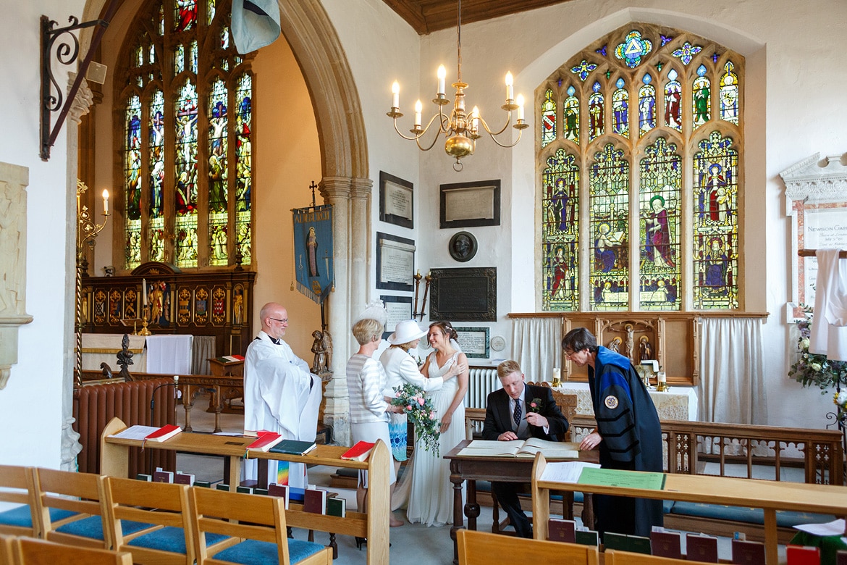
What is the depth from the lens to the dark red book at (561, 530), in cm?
289.6
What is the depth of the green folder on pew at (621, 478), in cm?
299.2
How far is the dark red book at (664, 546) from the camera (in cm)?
265.6
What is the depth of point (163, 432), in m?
3.887
